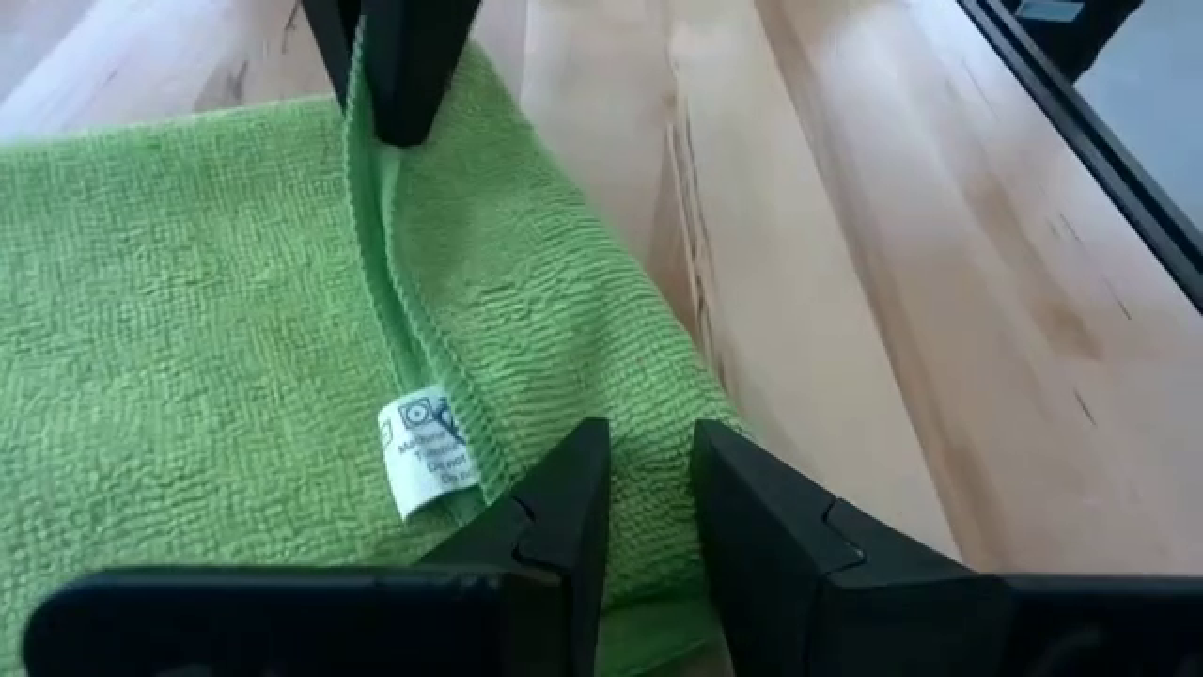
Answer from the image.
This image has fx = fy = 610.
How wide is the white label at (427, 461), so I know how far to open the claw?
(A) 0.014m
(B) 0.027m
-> A
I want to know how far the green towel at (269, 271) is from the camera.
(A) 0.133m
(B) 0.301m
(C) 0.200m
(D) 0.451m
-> A
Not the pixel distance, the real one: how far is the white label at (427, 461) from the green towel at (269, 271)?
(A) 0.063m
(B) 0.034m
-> A
